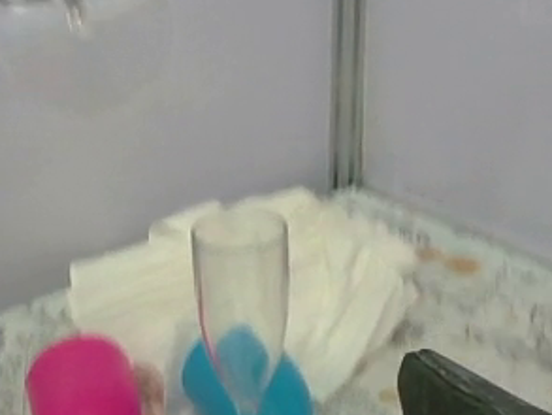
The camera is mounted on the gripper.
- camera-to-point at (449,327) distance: 691mm
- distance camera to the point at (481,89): 841mm
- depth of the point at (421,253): 822mm
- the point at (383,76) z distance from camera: 944mm
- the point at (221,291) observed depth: 398mm
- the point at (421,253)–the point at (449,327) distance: 144mm
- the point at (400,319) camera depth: 704mm
